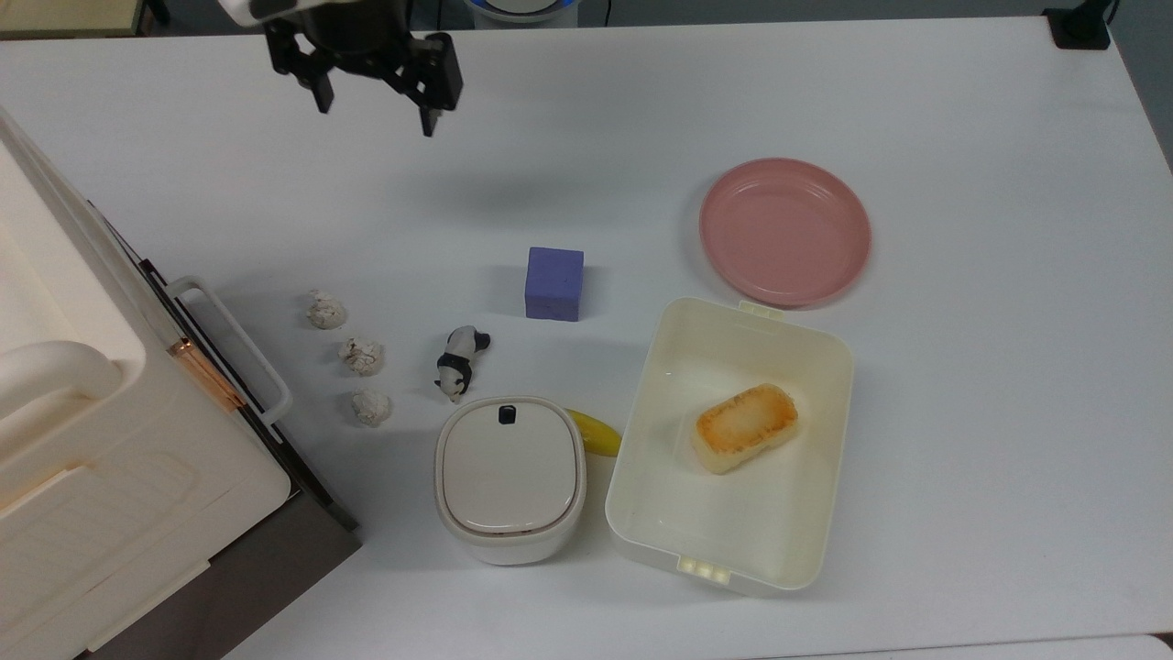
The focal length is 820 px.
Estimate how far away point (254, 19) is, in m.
0.53
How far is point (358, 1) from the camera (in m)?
0.56
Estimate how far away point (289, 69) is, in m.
0.67
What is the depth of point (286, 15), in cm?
62.9
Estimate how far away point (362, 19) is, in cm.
57.2
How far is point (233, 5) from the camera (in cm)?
51.3
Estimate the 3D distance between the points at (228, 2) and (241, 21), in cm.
1.3
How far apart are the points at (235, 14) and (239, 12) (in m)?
0.003
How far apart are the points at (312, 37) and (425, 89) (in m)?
0.10
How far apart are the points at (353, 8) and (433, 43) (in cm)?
7.8
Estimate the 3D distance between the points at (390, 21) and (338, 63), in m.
0.07
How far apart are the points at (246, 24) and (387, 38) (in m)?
0.11
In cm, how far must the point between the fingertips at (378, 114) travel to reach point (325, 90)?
4.8
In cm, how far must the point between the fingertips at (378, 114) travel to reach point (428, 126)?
5.2
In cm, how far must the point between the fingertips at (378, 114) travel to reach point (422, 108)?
6.0
